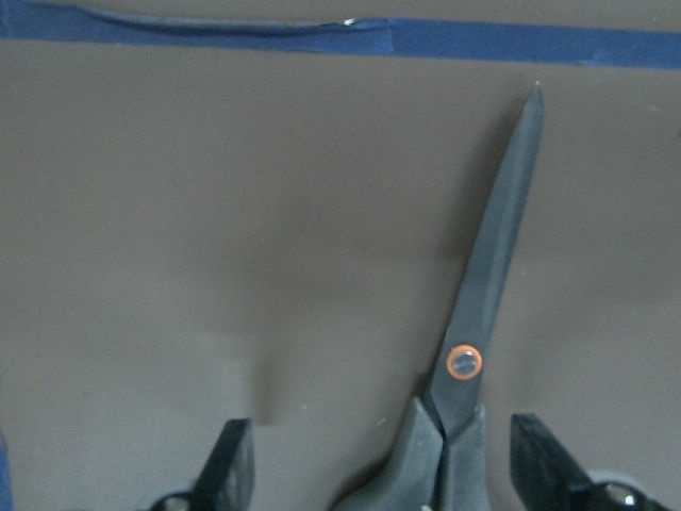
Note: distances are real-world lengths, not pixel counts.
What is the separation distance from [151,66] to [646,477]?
206 millimetres

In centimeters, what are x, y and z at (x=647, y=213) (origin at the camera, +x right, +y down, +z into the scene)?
(9.4, -1.4, 15.2)

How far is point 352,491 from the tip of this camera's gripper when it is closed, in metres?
0.022

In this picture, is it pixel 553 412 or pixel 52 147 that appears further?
pixel 553 412

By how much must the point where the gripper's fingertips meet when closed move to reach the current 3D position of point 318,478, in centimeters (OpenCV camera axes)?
(-2.0, 1.5, 0.3)

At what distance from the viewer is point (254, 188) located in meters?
0.144

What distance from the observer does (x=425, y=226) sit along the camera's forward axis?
0.149 metres

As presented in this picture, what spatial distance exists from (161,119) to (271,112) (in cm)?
3.1

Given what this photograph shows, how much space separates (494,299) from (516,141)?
0.047 m

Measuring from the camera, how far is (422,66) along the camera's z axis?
14.0 cm

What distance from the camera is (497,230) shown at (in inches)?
5.75

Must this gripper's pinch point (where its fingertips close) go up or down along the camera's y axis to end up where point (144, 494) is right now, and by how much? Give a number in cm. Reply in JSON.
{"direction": "down", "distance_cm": 2.0}

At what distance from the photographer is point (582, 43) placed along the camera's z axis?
5.56 inches

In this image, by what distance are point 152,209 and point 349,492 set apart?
0.364ft

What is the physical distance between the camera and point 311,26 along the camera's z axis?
0.136m

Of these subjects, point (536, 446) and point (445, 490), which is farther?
point (445, 490)

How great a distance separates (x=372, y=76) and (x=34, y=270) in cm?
11.4

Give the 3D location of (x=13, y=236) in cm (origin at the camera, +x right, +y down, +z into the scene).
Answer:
(-9.6, -0.6, 14.3)

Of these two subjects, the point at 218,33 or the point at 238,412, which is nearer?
the point at 218,33

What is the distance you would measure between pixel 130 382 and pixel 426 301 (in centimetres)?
9.5

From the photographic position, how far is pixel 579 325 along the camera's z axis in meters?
0.157

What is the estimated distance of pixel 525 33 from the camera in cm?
14.0

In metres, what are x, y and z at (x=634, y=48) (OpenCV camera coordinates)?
(0.085, -0.061, 0.142)

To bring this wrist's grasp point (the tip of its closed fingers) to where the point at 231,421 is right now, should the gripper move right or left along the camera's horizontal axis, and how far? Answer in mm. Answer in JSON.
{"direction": "left", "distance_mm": 45}

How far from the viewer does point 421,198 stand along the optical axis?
0.147 metres
